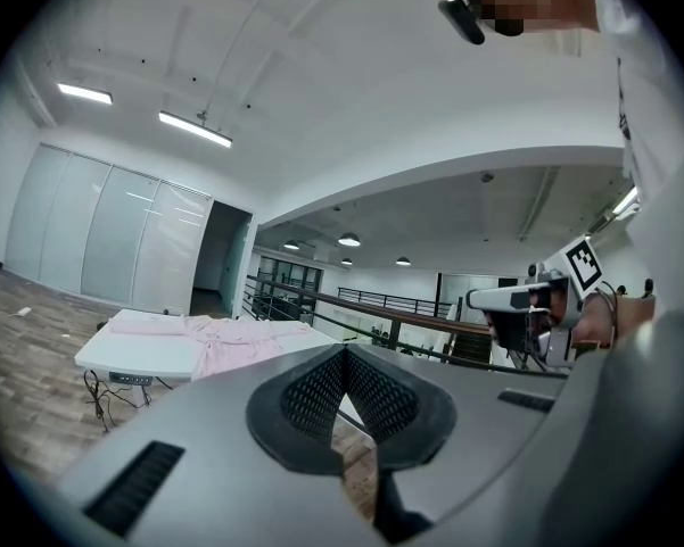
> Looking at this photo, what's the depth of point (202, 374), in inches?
15.5 in, roughly.
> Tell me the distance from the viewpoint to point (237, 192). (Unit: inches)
Looks like 116.9 in.
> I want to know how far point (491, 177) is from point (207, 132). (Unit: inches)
That's roughly 154.0 in.
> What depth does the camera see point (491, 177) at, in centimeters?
Roughly 166.3 cm.
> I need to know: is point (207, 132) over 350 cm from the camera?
no
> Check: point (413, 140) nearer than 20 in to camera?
no
